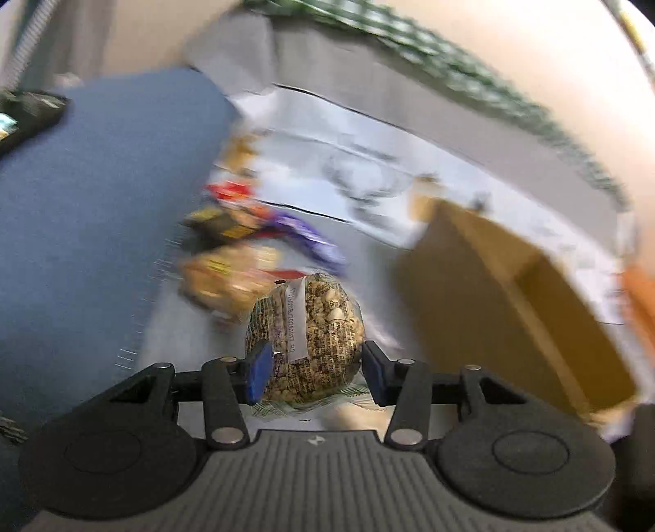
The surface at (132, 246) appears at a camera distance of 16.2 centimetres.
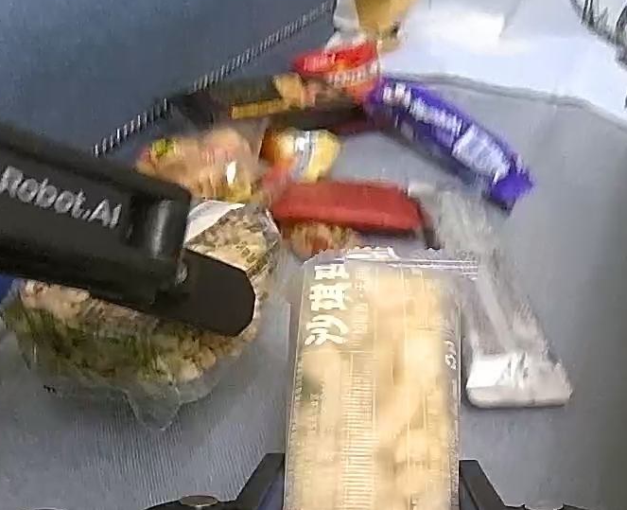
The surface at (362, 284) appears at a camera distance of 16.5 centimetres.
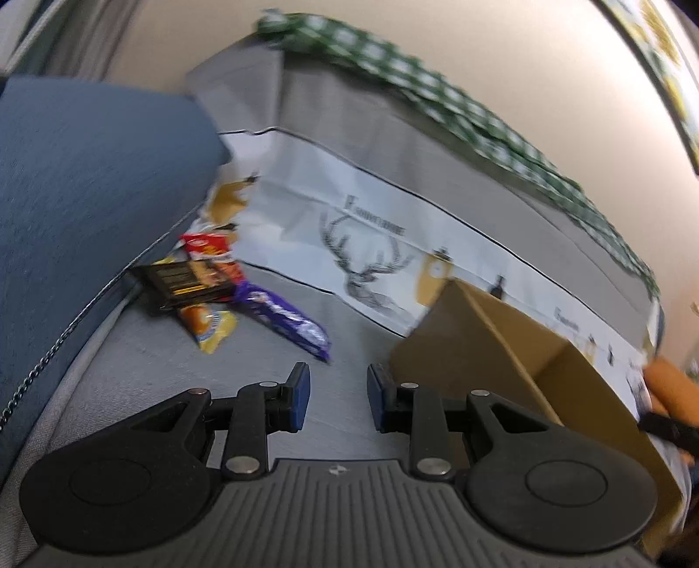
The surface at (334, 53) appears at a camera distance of 45.3 centimetres.
